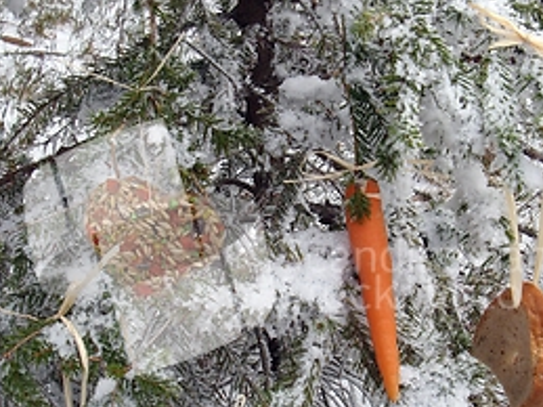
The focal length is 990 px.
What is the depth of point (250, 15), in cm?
99.2
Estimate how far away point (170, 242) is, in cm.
66.0
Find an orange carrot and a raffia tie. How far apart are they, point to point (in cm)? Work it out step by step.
Orange carrot: at (376, 280), depth ≈ 75.8 cm
Raffia tie: at (80, 355), depth ≈ 70.6 cm
Gap across the image ≈ 22.2 cm
Depth gap = 75.8 − 70.6 = 5.2 cm
Total distance = √(gap across the image² + depth gap²) = √(22.2² + 5.2²) = 22.8 cm
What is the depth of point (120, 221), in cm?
65.0
